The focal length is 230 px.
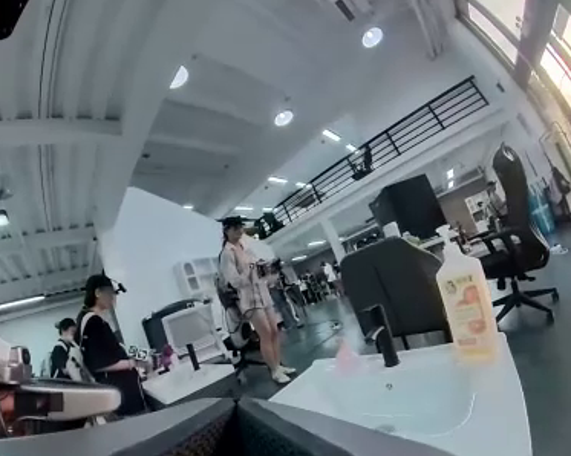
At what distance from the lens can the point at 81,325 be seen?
3.143 feet

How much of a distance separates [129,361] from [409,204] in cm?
221.8

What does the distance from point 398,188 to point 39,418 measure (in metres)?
2.085

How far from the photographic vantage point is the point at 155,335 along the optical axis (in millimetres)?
2295

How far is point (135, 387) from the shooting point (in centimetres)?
94.1

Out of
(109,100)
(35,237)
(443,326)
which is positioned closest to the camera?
(443,326)

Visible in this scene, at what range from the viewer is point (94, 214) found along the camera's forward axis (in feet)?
8.838

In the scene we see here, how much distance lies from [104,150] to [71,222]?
5.296 ft

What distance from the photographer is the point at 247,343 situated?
6.926ft

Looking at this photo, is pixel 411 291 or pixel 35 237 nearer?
pixel 411 291

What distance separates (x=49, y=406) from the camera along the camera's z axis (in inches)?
3.76

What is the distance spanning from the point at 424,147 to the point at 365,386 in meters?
5.878

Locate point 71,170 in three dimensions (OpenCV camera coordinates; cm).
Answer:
(-222.9, -76.4, 189.0)

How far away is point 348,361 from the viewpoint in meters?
0.641

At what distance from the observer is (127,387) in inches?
35.99

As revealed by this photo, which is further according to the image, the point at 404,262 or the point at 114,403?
the point at 404,262

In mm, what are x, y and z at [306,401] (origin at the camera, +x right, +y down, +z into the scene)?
(79, 465, 525)

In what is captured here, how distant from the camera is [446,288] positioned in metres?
0.483

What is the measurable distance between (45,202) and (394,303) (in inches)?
139.65

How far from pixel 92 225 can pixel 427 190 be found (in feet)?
13.947

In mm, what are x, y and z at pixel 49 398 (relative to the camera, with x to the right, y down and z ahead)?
(-201, 139, 98)

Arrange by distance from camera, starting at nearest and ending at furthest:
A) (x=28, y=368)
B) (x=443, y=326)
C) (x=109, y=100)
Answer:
(x=28, y=368) < (x=443, y=326) < (x=109, y=100)

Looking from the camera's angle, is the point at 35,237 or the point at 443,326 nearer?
the point at 443,326
